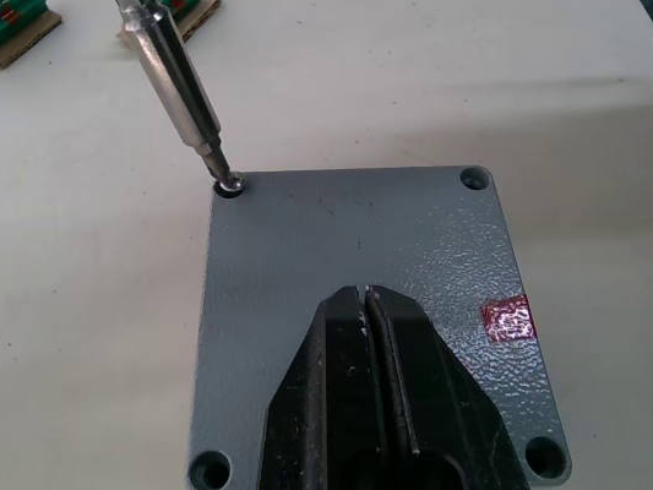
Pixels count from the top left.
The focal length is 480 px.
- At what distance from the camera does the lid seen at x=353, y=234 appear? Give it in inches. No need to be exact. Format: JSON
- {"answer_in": 4}
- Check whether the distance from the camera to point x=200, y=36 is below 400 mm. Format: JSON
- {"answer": true}
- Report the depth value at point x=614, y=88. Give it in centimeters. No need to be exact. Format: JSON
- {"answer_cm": 23}
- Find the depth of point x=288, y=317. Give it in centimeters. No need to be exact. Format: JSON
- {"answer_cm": 10}
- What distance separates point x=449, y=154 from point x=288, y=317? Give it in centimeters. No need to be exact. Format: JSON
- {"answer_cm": 13}
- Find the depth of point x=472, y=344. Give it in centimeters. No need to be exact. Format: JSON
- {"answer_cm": 10}
